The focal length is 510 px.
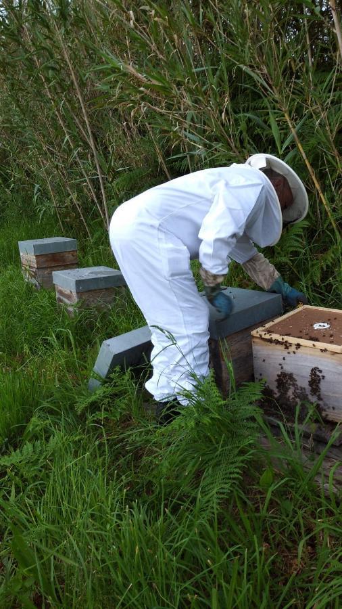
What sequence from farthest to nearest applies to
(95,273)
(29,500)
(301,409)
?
(95,273) > (301,409) > (29,500)

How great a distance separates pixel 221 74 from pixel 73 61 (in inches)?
67.9

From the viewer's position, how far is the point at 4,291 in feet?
15.1

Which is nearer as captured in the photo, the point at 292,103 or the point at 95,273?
the point at 292,103

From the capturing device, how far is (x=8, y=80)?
5.38 meters

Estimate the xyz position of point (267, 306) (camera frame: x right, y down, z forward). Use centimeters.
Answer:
(53, 1, 283)

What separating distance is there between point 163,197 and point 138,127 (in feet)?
10.6

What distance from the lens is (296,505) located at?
1.82 meters

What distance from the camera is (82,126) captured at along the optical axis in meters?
5.25

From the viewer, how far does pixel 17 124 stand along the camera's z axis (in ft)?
20.5

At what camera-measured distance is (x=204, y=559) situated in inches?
62.6

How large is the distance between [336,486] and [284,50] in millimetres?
2912

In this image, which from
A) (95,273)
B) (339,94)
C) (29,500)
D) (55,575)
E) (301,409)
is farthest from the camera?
(95,273)

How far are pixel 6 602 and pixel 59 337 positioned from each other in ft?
7.42

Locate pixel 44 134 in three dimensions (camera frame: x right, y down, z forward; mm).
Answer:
(-1568, -2095, 6332)

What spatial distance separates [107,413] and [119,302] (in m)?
1.57

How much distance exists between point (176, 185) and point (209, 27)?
1.98 m

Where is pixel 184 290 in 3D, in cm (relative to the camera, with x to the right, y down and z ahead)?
(7, -7, 252)

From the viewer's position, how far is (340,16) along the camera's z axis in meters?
3.09

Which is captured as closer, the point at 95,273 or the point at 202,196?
the point at 202,196

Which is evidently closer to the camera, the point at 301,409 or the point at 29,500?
the point at 29,500

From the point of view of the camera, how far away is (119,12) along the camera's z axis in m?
3.99

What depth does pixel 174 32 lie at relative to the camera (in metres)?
3.30
